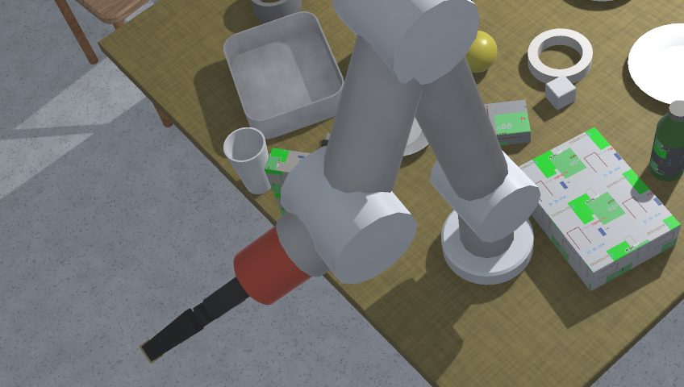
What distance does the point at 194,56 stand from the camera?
1803mm

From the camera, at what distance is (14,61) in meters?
2.987

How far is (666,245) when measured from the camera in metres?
1.424

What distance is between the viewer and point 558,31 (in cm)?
166.9

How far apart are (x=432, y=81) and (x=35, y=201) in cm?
192.7

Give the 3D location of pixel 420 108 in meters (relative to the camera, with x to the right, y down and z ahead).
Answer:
(0.090, -0.097, 1.092)

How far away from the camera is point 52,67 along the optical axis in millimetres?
2948

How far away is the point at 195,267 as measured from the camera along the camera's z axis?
247.3 cm

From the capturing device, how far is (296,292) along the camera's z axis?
238.7 cm

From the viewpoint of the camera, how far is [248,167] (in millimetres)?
1526

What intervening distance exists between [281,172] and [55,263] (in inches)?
53.47

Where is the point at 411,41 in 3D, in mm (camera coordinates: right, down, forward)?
(68, -149, 934)

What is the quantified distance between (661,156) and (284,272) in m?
0.695

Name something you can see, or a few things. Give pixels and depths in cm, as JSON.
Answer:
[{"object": "cube", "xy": [560, 92], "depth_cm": 158.2}, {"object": "box", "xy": [598, 209], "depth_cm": 142.5}]

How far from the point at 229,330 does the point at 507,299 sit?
1.079 metres

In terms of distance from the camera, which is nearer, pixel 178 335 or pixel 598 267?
pixel 178 335

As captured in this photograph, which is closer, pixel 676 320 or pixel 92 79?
pixel 676 320

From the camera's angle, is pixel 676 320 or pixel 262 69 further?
pixel 676 320
